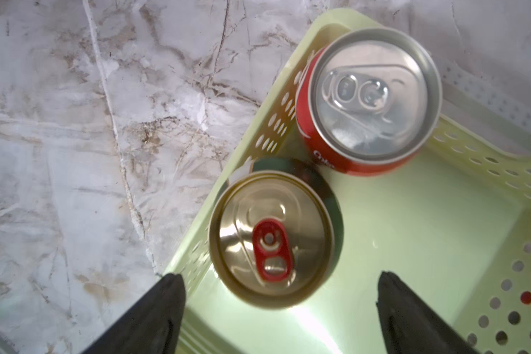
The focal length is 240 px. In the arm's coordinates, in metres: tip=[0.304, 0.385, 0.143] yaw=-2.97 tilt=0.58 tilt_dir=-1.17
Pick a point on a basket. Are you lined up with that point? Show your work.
Basket: pixel (427, 231)
Going straight down, the gripper lands at: (284, 278)
Error right in the picture ≈ 0.103 m
Error up in the picture ≈ -0.003 m
Picture right, in the arm's axes = (cos(yaw), sin(yaw)) = (cos(-2.97), sin(-2.97)) = (-0.985, -0.171)
Picture up, in the arm's axes = (-sin(yaw), cos(yaw)) = (0.171, -0.985)
Move = error right × picture right + error up × picture up = 0.103 × (-0.985, -0.171) + (-0.003) × (0.171, -0.985) = (-0.102, -0.015) m
New position = tip + move = (0.304, 0.385) + (-0.102, -0.015) = (0.202, 0.370) m
Distance to move = √((-0.102)² + (-0.015)²) = 0.103 m
Lined up (within 0.02 m)? 0.103 ≥ 0.02, so no
